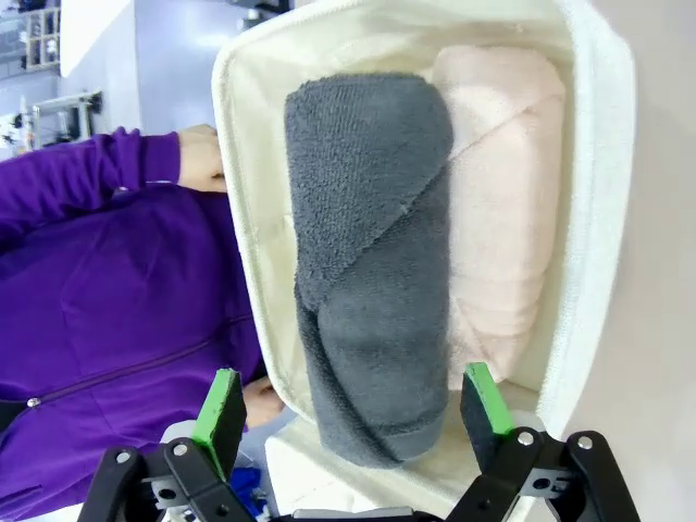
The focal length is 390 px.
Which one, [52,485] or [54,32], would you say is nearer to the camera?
[52,485]

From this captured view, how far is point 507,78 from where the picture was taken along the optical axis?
0.564 feet

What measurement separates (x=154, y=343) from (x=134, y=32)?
2.580 m

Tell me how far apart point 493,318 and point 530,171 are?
0.089 meters

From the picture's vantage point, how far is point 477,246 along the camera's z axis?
0.698 ft

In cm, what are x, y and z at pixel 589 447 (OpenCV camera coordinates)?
(6.4, 4.8, 8.3)

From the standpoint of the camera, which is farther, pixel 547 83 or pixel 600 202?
pixel 547 83

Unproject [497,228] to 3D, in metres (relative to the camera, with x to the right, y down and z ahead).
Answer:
(0.082, -0.021, 0.204)

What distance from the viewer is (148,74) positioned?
2.019 metres

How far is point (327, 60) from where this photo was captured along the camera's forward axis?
0.760 ft

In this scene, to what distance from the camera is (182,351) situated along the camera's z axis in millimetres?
483

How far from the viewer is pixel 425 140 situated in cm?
16.1

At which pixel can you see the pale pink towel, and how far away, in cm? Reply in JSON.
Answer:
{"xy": [500, 208], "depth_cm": 19.9}

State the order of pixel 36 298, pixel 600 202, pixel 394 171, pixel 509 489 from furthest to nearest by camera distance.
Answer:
pixel 36 298 → pixel 394 171 → pixel 600 202 → pixel 509 489

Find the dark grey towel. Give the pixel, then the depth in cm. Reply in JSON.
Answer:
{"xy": [369, 272], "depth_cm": 17.4}

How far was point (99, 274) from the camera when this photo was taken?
41.3cm

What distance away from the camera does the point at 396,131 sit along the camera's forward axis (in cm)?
15.6

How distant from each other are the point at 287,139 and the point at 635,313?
0.241m

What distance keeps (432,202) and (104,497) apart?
162 millimetres
